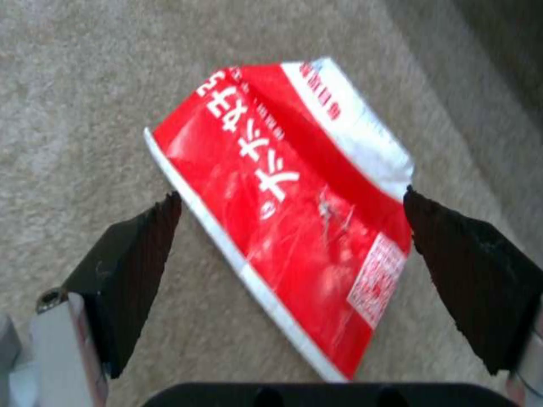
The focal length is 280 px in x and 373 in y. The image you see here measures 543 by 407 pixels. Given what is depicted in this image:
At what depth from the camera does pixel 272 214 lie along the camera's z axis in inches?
6.48

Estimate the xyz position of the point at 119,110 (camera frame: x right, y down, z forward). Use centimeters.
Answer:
(-10.1, -4.7, 18.2)

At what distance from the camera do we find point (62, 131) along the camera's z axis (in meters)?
0.166

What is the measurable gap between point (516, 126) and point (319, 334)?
313 millimetres

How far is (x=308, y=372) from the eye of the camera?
0.159 metres

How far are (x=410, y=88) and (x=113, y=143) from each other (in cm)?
26.8

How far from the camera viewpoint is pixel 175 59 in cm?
21.0

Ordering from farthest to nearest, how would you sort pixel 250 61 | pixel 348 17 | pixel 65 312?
pixel 348 17 > pixel 250 61 > pixel 65 312

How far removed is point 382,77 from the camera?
271mm

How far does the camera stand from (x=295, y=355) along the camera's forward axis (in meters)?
0.160

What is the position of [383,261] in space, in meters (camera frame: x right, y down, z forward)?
(0.065, 0.025, 0.161)

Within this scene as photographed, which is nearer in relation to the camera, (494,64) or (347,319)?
(347,319)

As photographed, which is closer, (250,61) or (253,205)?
(253,205)

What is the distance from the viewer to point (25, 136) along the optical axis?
6.25 inches

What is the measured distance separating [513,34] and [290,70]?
40.6 cm

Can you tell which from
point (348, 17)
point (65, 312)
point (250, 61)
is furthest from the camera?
point (348, 17)

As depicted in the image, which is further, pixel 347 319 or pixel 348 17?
pixel 348 17

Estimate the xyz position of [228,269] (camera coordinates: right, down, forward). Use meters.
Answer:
(-0.026, 0.029, 0.166)

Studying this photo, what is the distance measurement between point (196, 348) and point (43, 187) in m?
0.109

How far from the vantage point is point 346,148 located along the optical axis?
0.150 m

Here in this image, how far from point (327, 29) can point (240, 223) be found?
19.3cm

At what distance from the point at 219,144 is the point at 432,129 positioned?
0.698ft

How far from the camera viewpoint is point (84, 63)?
186 mm
